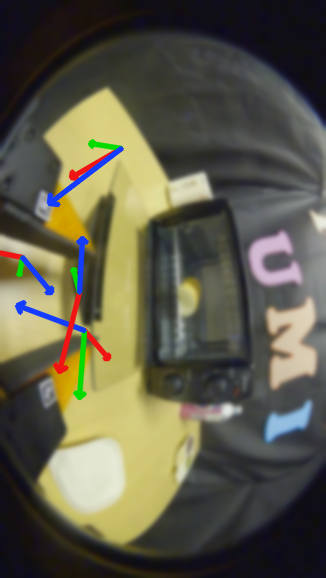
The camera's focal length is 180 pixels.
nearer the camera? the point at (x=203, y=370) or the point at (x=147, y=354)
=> the point at (x=203, y=370)
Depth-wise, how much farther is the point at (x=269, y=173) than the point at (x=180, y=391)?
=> 16.9 in
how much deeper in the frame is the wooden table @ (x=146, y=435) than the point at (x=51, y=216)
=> 6.7 in
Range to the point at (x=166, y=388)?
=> 9.4 in
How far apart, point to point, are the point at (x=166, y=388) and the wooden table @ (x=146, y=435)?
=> 4.9 in
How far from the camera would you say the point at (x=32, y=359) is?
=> 2.5 in
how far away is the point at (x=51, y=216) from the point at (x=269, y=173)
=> 45.2 in
